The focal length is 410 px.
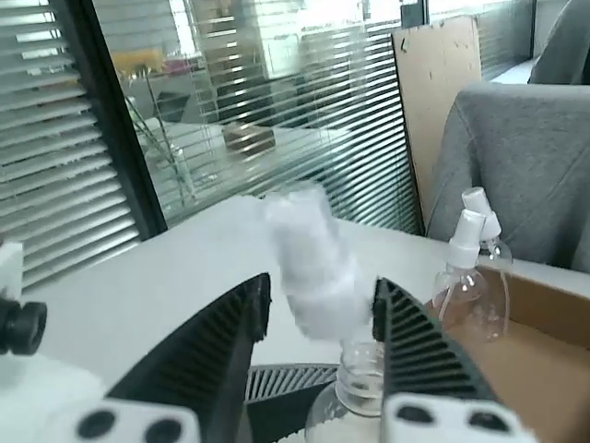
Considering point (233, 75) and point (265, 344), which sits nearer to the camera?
point (265, 344)

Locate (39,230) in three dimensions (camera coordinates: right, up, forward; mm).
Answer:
(-425, -14, 670)

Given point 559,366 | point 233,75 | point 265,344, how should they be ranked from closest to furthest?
point 559,366 < point 265,344 < point 233,75

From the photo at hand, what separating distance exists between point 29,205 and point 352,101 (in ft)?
2.574

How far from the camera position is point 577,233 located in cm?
46.1

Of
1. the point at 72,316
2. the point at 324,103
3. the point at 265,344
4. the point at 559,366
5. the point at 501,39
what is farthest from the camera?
the point at 501,39

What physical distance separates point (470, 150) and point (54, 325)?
589 mm

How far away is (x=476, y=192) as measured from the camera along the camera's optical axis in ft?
1.091

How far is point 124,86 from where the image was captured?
749 millimetres

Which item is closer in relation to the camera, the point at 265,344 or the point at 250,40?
the point at 265,344

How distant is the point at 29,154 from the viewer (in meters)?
0.643

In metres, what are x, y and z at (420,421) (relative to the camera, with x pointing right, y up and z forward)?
(0.020, -0.034, 0.072)

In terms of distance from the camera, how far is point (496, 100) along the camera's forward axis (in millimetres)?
483

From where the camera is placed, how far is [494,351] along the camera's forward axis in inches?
14.84

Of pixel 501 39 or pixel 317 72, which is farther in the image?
pixel 501 39

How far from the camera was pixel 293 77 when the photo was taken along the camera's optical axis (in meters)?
0.985

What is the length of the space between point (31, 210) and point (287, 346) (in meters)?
0.489

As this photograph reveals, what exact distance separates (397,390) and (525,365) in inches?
13.19

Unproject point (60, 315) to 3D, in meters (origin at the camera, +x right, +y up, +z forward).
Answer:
(-0.335, -0.128, 0.574)

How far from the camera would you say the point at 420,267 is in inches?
20.57

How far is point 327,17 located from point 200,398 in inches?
42.22

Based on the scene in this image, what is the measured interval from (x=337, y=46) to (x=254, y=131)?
323 mm

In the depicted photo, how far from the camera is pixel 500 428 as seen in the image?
0.234 feet
